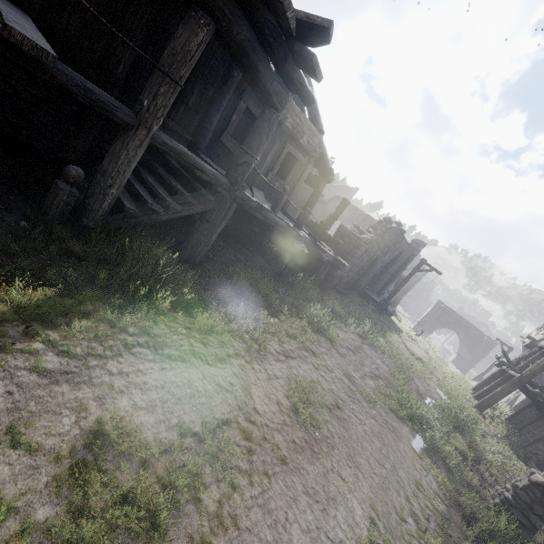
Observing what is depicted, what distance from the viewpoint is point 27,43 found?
10.3 ft

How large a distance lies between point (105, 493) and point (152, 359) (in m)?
1.48

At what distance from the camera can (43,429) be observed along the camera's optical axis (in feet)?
7.33

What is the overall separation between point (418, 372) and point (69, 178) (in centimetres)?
1313

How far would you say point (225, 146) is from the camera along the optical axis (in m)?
8.47

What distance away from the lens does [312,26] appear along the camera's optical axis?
477 cm

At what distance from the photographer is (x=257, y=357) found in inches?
201

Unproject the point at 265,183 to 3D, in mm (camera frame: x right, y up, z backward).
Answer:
(-244, 3176, -10456)

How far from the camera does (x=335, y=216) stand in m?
17.9

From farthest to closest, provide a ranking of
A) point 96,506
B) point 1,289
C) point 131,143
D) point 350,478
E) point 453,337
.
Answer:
point 453,337 > point 131,143 > point 350,478 > point 1,289 > point 96,506

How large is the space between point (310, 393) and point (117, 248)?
422cm

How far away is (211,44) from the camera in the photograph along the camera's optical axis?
6710 mm

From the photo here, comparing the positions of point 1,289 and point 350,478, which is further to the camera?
point 350,478

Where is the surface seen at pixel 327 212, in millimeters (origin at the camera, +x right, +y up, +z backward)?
(8948, 9497, -46622)

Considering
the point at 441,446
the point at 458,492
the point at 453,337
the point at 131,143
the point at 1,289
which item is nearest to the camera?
the point at 1,289

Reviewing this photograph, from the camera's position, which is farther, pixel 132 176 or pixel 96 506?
pixel 132 176

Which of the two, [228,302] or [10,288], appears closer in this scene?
[10,288]

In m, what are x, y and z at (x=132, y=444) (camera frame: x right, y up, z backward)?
(-1.21, -1.49, -2.51)

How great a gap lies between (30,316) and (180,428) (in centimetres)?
195

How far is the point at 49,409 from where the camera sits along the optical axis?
7.77ft

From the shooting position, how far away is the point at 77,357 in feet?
9.44

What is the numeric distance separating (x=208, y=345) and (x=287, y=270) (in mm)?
6806

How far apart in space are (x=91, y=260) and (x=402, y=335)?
1817cm
